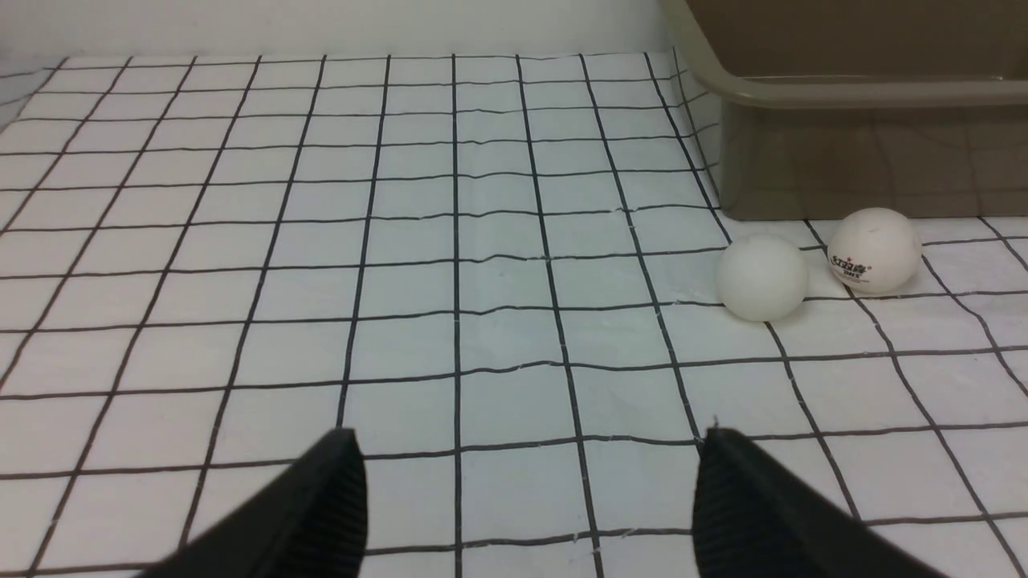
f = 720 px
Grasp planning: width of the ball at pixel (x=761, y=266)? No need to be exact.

0.04 metres

